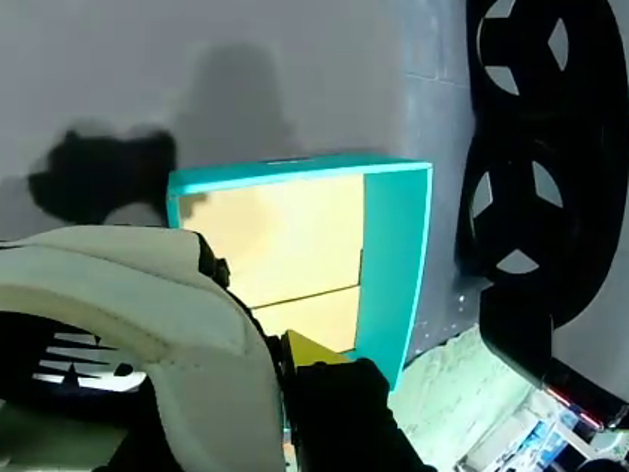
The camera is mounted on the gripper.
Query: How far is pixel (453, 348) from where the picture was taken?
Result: Roughly 2.145 m.
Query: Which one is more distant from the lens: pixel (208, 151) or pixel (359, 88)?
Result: Pixel (359, 88).
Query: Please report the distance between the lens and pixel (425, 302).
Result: Roughly 1.807 m.
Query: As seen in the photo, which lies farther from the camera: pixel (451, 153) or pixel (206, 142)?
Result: Pixel (451, 153).
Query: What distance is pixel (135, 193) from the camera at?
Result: Roughly 0.356 m.
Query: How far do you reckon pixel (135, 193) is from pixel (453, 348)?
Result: Roughly 2.392 m.
